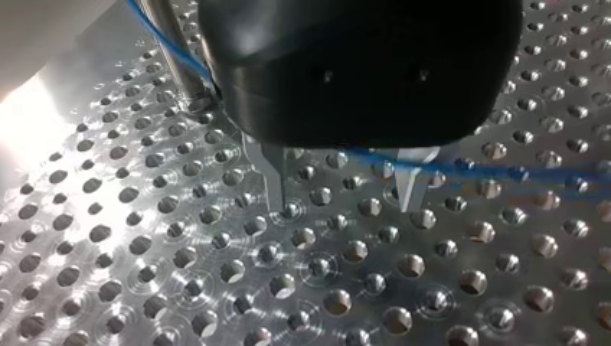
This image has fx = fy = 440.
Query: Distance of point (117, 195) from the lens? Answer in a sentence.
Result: In camera coordinates, point (117, 195) has a depth of 190 mm.
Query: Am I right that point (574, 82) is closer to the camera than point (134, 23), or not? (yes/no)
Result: yes
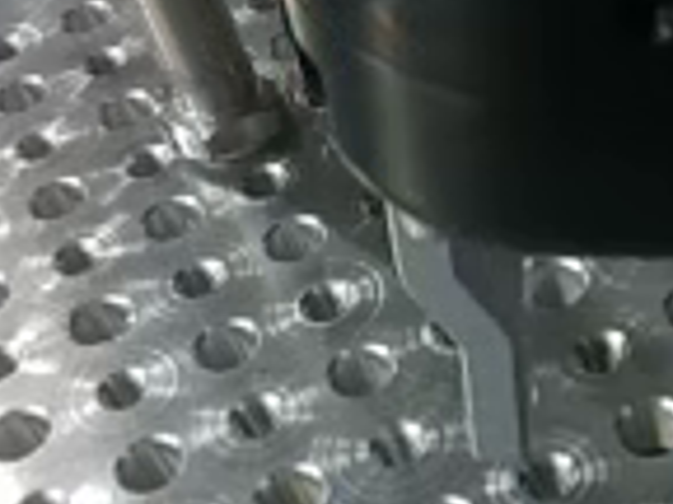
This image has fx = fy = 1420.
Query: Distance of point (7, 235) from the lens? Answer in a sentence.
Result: In camera coordinates, point (7, 235) has a depth of 225 mm.
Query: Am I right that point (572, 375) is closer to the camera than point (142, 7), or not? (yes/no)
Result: yes
